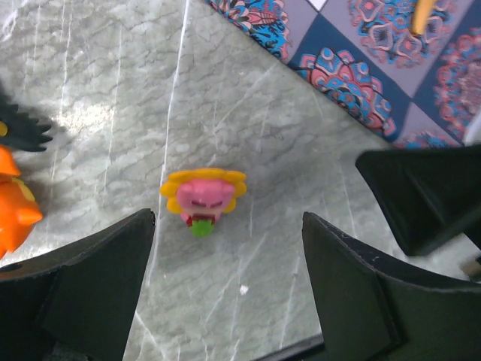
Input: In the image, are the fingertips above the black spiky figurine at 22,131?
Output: No
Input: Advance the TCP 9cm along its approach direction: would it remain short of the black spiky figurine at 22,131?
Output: No
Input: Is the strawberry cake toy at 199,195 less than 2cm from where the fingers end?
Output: No
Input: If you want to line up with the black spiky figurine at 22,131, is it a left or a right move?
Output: Left
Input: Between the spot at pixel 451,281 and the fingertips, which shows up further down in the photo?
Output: The spot at pixel 451,281
